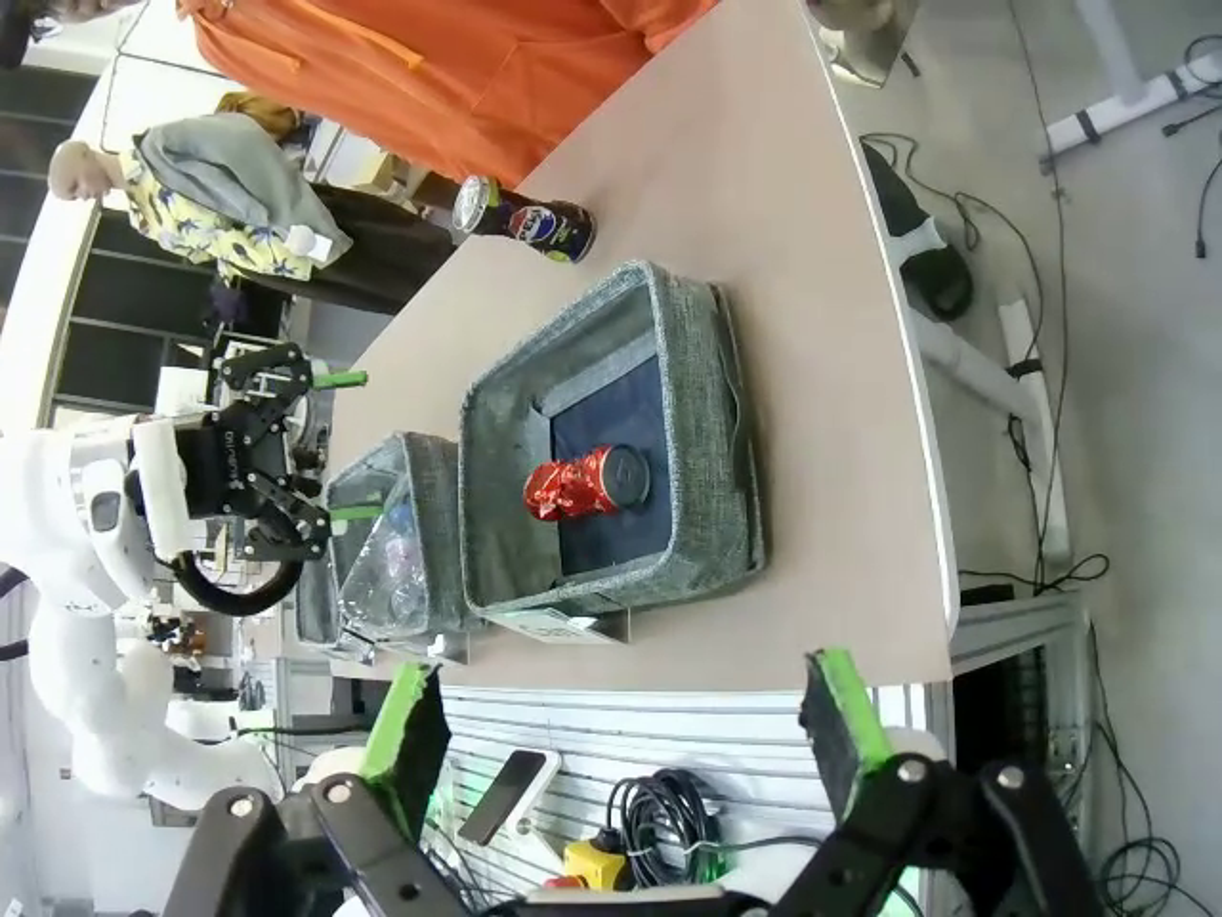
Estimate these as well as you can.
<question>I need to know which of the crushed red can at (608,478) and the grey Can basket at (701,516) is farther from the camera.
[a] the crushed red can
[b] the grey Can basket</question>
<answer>[a]</answer>
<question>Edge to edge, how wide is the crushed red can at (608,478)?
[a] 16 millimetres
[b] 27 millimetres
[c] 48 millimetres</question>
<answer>[c]</answer>
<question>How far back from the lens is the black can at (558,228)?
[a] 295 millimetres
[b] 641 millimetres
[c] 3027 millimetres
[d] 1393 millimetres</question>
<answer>[b]</answer>
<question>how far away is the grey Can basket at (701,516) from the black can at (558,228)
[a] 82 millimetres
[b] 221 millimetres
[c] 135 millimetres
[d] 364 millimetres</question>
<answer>[d]</answer>
